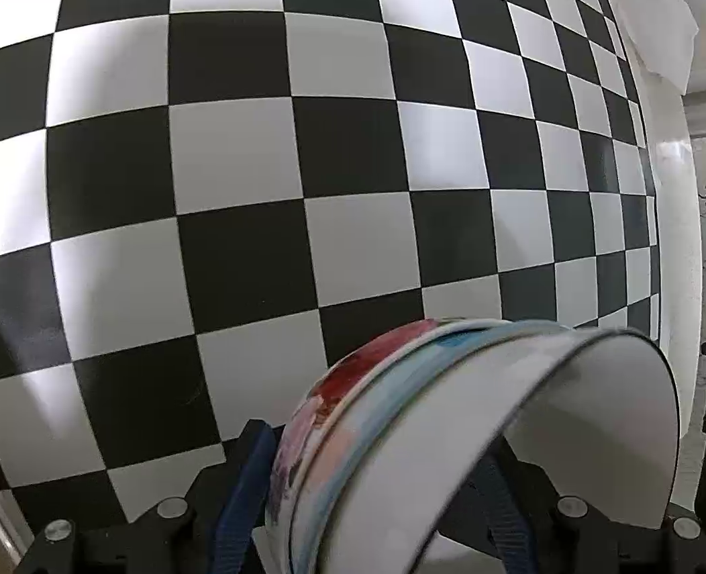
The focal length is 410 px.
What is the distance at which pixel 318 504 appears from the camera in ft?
0.237

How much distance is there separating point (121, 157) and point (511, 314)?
0.175 meters

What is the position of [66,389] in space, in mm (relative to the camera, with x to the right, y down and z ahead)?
(-94, 31, 107)

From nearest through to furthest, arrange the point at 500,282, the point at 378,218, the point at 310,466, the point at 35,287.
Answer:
the point at 310,466
the point at 35,287
the point at 378,218
the point at 500,282

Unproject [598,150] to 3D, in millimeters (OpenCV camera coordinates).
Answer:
(155, -90, 219)

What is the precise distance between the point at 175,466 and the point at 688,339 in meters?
0.448

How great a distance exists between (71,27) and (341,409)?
157 millimetres

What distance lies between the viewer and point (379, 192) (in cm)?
15.3

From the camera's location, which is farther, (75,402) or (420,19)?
(420,19)

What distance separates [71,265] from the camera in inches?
4.26

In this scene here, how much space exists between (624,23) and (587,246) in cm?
23.2

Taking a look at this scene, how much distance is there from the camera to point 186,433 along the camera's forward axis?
125 mm

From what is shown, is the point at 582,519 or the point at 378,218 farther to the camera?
the point at 378,218

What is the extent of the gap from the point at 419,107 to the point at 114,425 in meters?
0.167

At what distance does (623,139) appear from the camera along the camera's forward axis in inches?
9.29

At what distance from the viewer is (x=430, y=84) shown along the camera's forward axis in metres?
0.162

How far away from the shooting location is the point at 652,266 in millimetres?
258

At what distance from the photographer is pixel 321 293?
0.145m

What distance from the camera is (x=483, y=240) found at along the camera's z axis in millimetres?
176

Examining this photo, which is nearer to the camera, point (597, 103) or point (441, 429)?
point (441, 429)

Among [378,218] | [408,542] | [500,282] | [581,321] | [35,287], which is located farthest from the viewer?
[581,321]

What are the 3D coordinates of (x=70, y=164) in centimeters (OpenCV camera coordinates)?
(-9.1, -4.1, 10.6)

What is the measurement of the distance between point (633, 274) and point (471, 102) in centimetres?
17.7
